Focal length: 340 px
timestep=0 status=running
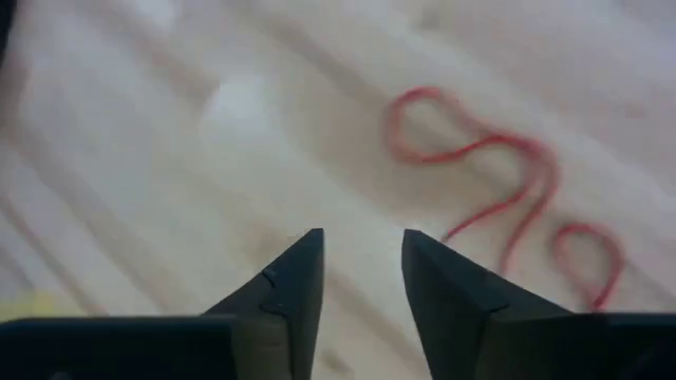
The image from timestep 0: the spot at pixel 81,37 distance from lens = 258 mm
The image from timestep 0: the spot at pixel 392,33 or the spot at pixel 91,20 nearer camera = the spot at pixel 392,33
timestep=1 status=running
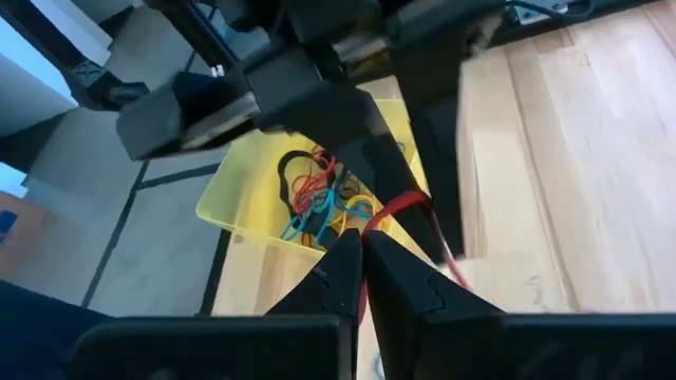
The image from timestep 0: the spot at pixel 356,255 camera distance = 198 mm
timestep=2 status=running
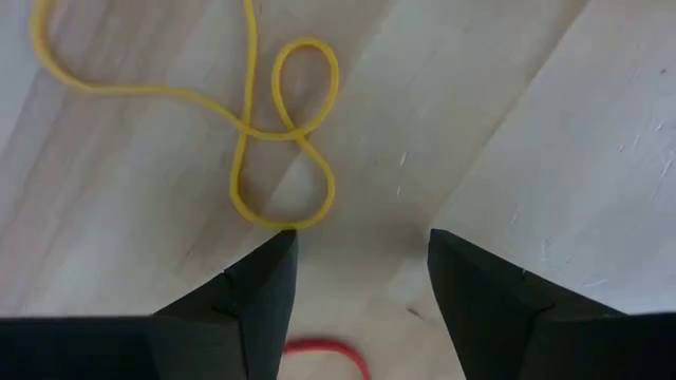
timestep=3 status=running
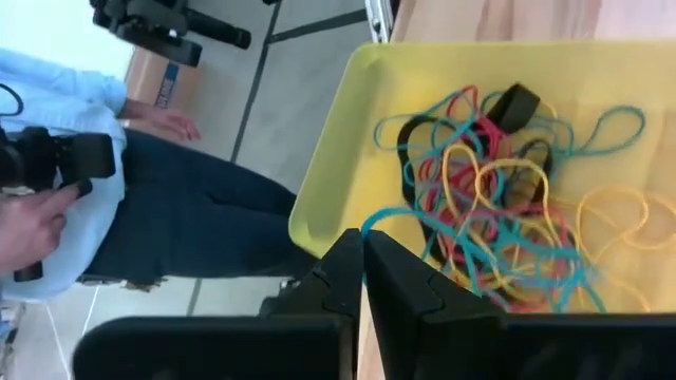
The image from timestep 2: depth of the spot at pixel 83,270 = 108 mm
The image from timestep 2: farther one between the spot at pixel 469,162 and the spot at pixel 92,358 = the spot at pixel 469,162
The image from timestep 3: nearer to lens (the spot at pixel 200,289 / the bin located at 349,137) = the bin located at 349,137
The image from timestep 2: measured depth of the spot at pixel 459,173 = 106 mm
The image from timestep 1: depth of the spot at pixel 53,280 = 2051 mm
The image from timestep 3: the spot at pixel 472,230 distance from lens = 252 mm
